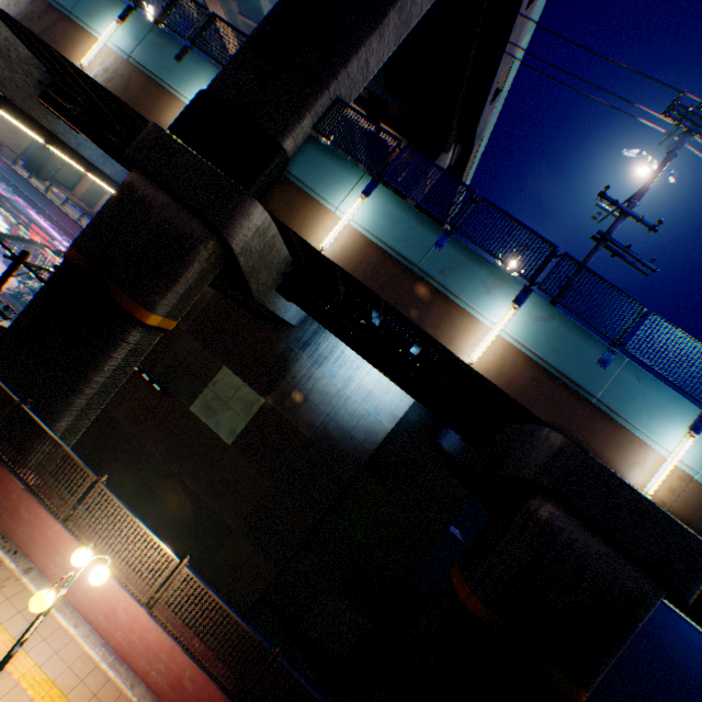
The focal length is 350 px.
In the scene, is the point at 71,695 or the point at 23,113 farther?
the point at 23,113

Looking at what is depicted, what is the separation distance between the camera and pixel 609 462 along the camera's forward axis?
28.3 ft

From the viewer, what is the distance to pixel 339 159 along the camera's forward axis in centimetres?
1003

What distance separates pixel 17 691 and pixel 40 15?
59.6 feet

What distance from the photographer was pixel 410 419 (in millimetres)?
19922

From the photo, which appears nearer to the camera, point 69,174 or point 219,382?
point 219,382

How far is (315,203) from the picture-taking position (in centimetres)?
1001

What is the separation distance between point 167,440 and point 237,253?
1346 centimetres

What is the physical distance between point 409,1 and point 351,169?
5.02 meters

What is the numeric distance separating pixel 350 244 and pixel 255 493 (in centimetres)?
1418

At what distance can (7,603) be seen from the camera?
6500 mm

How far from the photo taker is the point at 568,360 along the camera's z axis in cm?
892

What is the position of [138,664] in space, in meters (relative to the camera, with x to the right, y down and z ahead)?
(-4.19, 6.19, 6.93)

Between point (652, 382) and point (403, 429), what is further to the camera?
point (403, 429)

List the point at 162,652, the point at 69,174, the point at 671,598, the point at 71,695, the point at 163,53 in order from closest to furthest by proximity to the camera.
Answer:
the point at 71,695 → the point at 162,652 → the point at 671,598 → the point at 163,53 → the point at 69,174

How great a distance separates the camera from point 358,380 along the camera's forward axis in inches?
717

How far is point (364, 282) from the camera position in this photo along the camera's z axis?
31.7 feet

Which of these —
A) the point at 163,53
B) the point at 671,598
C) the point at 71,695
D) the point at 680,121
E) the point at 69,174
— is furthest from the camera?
the point at 69,174

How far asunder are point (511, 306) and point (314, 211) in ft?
19.7

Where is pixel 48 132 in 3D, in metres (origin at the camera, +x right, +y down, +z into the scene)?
(-15.15, -10.97, 17.59)

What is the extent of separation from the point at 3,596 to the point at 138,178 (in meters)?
9.94

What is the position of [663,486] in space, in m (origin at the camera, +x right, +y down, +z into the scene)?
(7.53, 3.27, 8.47)

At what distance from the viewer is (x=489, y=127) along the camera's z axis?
26.4 metres
